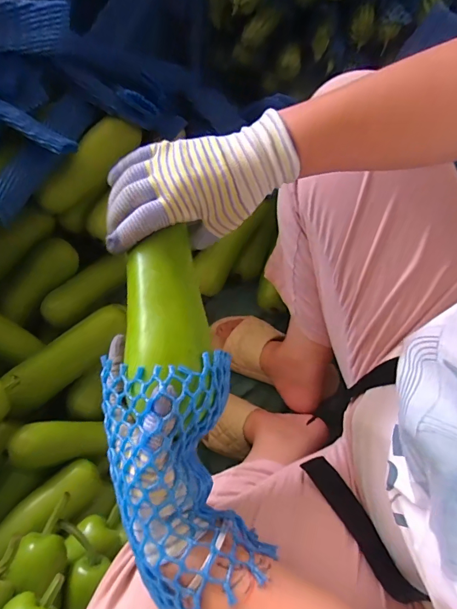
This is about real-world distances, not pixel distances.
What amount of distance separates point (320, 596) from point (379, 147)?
349 mm

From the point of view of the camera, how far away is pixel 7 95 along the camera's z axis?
52.7 cm

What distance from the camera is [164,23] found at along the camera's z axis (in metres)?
0.677

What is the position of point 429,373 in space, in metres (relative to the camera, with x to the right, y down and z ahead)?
(0.144, 0.054, 0.293)

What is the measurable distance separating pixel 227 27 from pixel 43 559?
2.646 ft

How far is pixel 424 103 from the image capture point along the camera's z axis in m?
0.323

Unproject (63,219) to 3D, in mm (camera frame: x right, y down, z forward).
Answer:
(-287, -139, 661)

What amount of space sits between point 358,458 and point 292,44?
649 millimetres

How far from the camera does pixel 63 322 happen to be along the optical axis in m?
0.612

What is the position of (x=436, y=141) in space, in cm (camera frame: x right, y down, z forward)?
(16.0, -12.3, 34.1)

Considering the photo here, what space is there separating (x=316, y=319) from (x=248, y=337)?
15.5 centimetres

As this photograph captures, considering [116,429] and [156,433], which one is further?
[116,429]

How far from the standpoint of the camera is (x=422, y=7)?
728mm

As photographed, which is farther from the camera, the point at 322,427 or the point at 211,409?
the point at 322,427

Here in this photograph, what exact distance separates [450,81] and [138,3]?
0.540 metres

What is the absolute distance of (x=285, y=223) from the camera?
514 millimetres

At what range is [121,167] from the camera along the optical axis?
361mm

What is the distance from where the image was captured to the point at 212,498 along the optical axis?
0.393m

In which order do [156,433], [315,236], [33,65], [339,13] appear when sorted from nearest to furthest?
1. [156,433]
2. [315,236]
3. [33,65]
4. [339,13]

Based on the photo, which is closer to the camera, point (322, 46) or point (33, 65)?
point (33, 65)

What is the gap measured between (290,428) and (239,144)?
15.55 inches

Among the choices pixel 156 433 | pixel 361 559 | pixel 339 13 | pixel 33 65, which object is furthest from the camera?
pixel 339 13

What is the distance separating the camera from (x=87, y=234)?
683 millimetres
